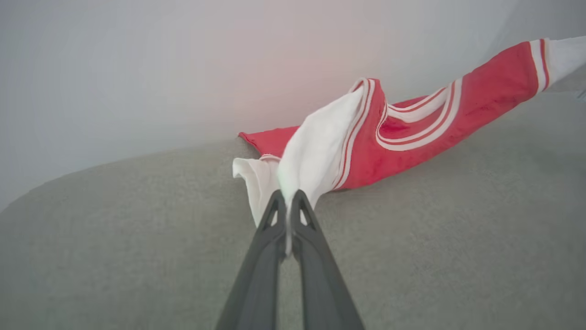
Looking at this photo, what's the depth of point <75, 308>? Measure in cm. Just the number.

17.8

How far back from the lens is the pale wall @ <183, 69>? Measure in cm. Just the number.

35.1

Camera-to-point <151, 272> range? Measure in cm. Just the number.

19.7

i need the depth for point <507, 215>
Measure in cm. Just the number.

23.3

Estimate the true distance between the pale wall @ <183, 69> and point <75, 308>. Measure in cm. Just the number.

31.9

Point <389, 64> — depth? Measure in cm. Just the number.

45.5

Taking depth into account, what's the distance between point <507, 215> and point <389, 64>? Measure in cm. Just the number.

33.9

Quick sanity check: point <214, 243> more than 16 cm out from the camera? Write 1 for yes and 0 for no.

1

